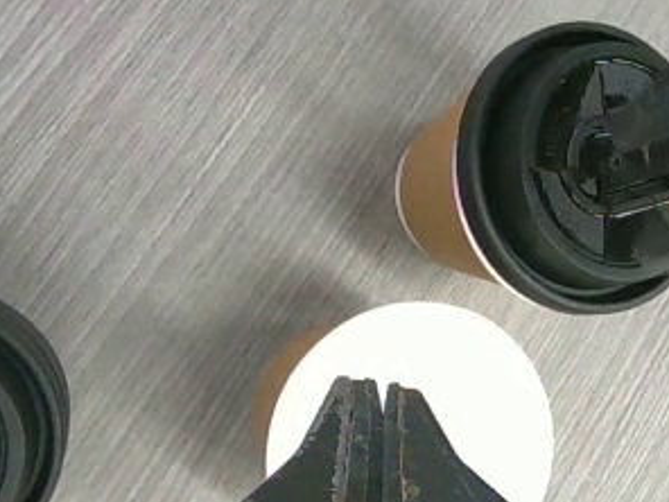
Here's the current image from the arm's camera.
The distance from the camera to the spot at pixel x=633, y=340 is 14.9 inches.
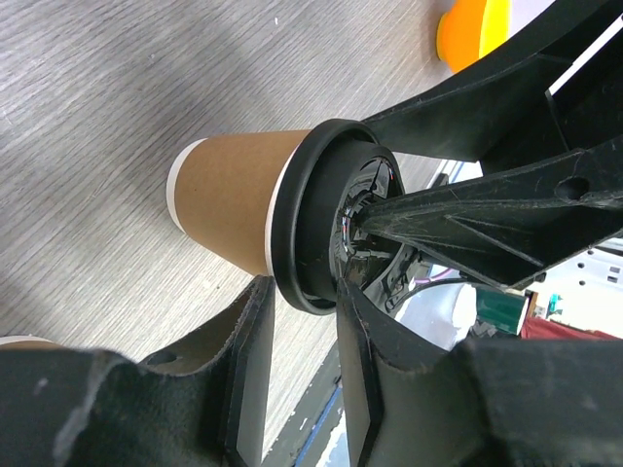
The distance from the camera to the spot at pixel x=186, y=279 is 9.1 inches.
